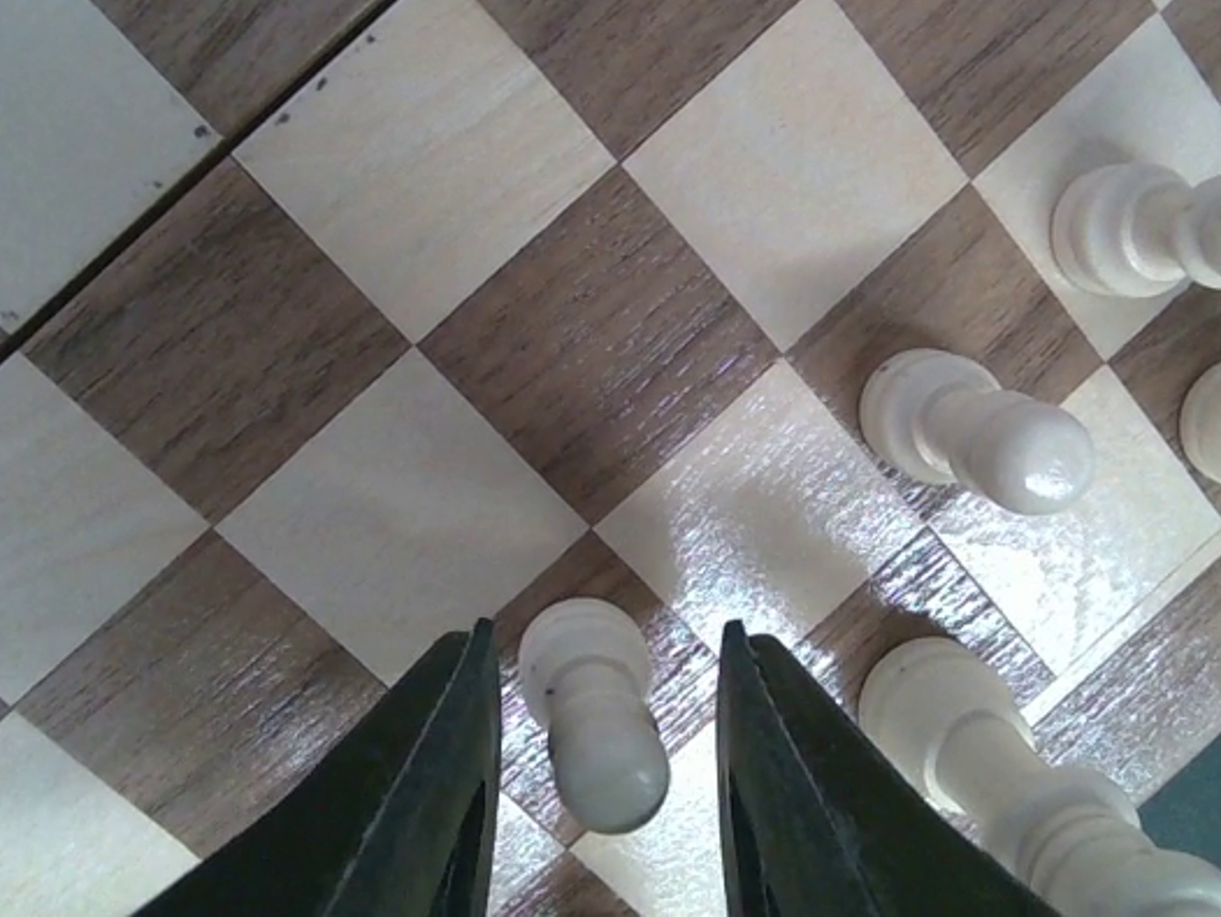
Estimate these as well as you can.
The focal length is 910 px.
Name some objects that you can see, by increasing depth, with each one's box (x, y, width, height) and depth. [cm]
1. white chess pawn: [859, 348, 234, 167]; 9.8 cm
2. white chess piece: [518, 599, 151, 234]; 10.2 cm

